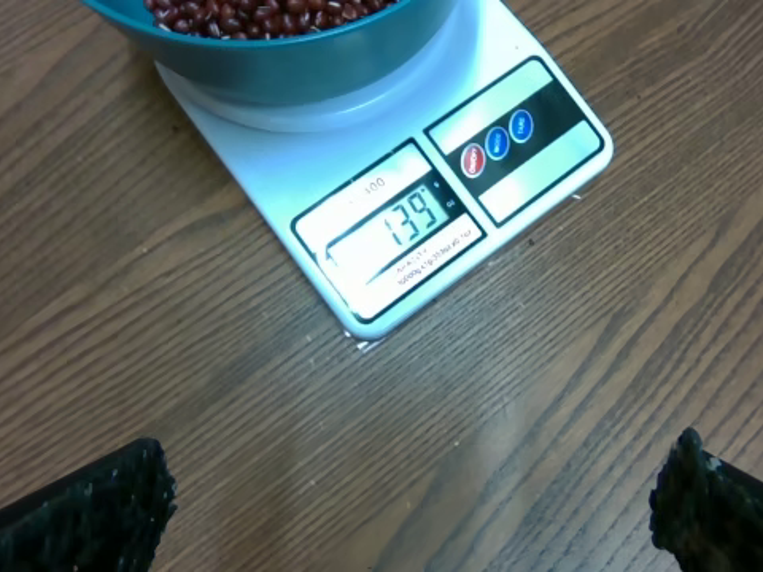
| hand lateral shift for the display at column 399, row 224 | 0.4 inches left |
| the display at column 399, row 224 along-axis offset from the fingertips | 5.7 inches |
